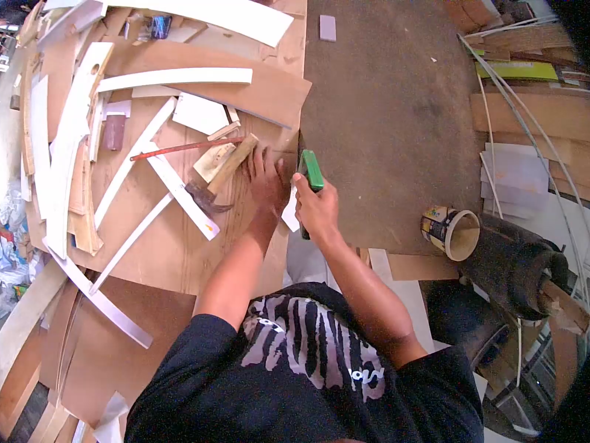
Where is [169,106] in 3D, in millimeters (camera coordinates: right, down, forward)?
(-315, -298, 463)

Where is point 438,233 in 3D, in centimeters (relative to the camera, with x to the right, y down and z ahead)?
(93.2, 8.6, 124.6)

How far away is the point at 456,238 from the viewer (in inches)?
44.38

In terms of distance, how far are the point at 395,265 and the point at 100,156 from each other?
5.382 ft

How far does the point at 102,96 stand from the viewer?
1.326ft

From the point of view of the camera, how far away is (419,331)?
1178mm

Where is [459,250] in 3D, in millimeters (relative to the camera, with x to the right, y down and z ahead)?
(1044, 193, 1146)

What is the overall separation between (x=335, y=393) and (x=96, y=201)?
79.5cm

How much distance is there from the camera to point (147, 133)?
476 millimetres

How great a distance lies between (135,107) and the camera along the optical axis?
0.455 metres

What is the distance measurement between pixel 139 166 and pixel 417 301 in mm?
1617

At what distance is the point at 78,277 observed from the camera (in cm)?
52.4

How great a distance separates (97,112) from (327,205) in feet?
2.241

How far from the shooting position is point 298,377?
0.210 meters

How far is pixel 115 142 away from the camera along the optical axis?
0.454 m

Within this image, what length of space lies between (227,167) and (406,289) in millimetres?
1384

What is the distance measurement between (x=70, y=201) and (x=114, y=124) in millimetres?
289

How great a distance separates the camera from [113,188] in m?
0.494
